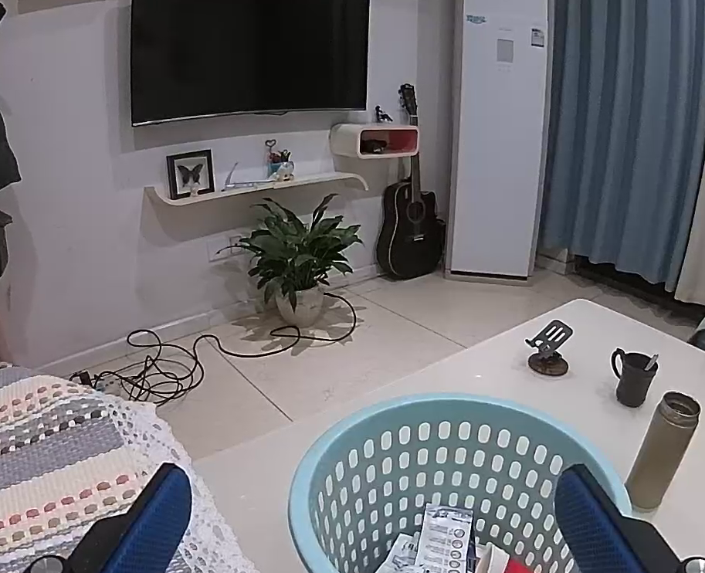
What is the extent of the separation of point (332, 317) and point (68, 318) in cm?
115.7

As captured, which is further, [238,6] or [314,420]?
[238,6]

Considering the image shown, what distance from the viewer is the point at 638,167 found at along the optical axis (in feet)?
6.950

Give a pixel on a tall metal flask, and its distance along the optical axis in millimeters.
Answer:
[660, 450], 543 millimeters

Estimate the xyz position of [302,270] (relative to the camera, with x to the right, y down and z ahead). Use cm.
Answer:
(-19.8, -6.4, 187.8)

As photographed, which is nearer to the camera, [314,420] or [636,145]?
[314,420]

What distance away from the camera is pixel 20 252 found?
1471 millimetres

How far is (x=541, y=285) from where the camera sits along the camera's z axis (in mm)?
2544

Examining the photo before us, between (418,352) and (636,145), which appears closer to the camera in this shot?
(418,352)

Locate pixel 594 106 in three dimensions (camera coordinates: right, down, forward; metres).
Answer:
(1.303, -1.029, 2.247)

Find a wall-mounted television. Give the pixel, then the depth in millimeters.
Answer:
[247, 45], 1736 millimeters

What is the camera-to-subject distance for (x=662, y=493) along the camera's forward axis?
0.560 metres

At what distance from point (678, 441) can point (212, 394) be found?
143.1 cm

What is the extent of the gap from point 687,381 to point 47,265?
6.835 feet

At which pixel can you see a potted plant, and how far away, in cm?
(301, 261), 183.6 cm

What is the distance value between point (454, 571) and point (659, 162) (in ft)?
7.940

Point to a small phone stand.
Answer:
[548, 350]

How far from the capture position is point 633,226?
222.9cm

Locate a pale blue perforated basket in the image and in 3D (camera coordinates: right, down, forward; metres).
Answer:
(378,454), at (0.025, 0.162, 0.441)

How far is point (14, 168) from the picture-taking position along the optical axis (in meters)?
1.160

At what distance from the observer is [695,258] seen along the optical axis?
77.63 inches

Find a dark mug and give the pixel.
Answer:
(633, 377)

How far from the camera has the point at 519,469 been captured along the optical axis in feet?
1.426
